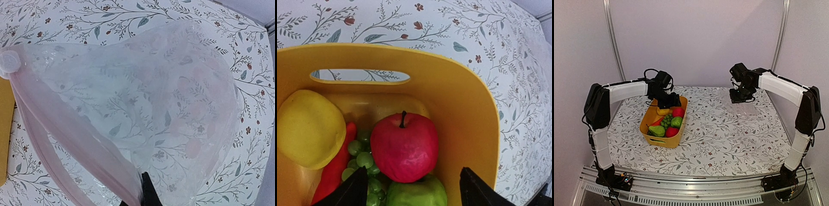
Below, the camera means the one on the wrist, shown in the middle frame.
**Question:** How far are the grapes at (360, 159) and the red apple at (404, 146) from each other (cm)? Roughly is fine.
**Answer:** 5

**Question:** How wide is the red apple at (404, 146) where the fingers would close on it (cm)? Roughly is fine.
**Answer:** 7

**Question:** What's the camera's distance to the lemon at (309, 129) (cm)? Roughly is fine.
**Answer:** 10

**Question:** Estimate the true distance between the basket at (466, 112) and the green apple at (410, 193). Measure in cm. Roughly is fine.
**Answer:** 10

